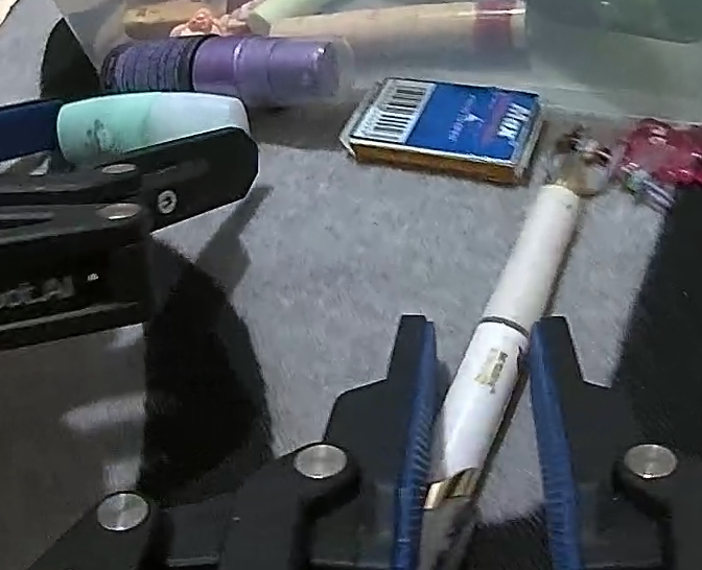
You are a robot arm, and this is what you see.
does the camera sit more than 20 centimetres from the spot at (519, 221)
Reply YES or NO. NO.
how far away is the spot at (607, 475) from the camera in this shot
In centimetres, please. 7.6 centimetres.
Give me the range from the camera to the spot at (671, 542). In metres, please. 0.062 metres.
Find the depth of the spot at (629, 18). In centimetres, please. 12.8 centimetres.
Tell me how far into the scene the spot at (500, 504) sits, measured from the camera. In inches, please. 4.5 inches.
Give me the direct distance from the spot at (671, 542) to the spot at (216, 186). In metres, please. 0.128 metres.
